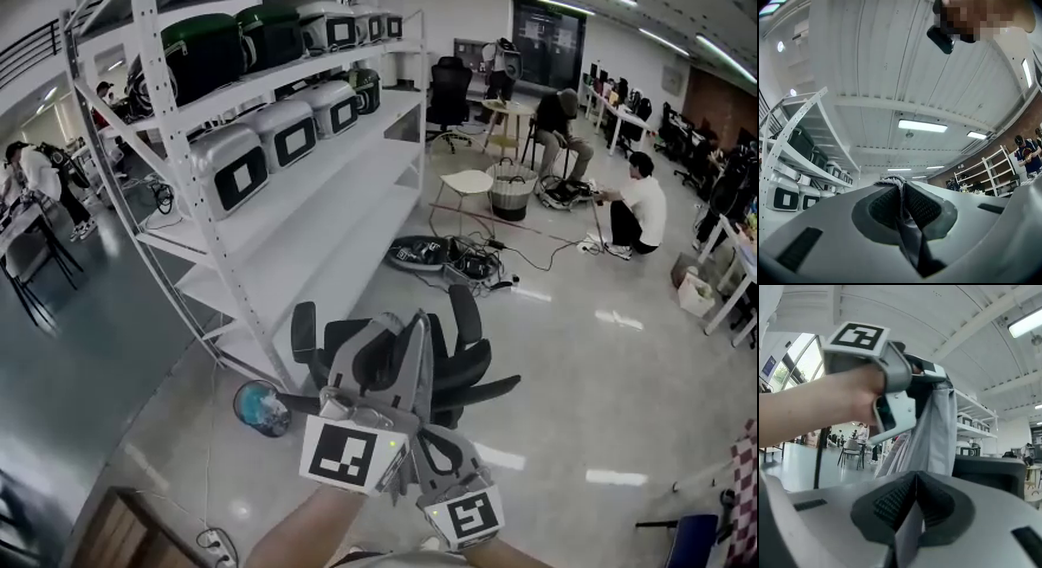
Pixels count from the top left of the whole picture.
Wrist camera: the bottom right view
[request] Compare the depth of pixel (945, 363) and pixel (875, 373); which is closer to the camera?
[reply] Pixel (875, 373)
[request] is pixel (961, 416) nearer to camera compared to pixel (864, 383)
[reply] No
[request] Q: distance between pixel (875, 373) and pixel (945, 363) (cm)? Roughly is fine.
[reply] About 234 cm
[request] Can you tell how far pixel (978, 450) is from the camera (cm)? Roughly is fine.
[reply] About 134 cm
